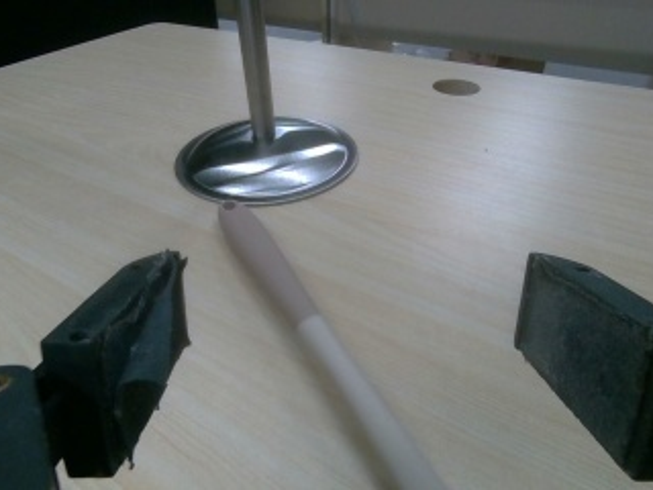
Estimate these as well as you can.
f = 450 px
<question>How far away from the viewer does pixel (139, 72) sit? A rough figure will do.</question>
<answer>54 centimeters</answer>
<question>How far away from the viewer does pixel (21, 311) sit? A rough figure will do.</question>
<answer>24 centimeters</answer>
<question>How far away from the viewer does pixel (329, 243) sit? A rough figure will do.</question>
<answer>28 centimeters</answer>
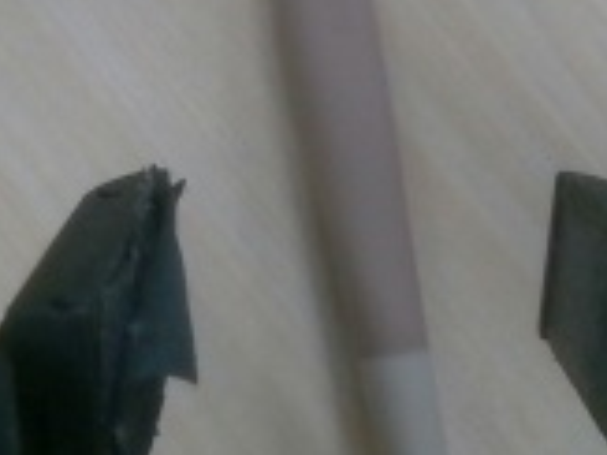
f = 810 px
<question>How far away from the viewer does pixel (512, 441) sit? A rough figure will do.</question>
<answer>18 centimeters</answer>
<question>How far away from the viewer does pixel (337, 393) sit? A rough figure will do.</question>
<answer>18 centimeters</answer>
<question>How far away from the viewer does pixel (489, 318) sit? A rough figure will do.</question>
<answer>19 centimeters</answer>
